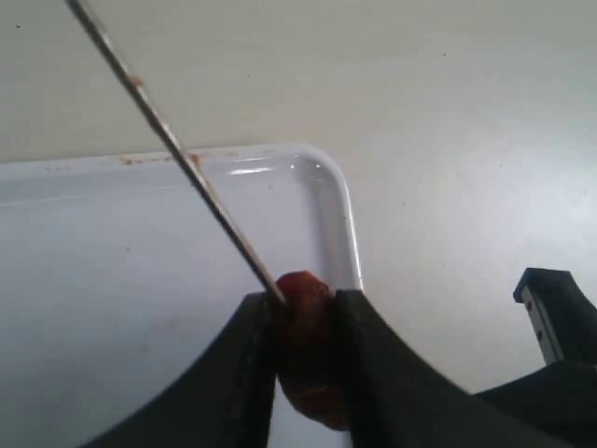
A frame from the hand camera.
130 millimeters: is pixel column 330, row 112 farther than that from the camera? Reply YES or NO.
YES

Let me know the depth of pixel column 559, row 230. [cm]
34.5 centimeters

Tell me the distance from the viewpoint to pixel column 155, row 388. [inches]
3.0 inches

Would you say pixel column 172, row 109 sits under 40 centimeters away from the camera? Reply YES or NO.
YES

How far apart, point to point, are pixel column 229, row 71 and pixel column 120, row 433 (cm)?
20.6 centimeters

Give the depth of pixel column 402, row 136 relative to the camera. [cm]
28.9 centimeters

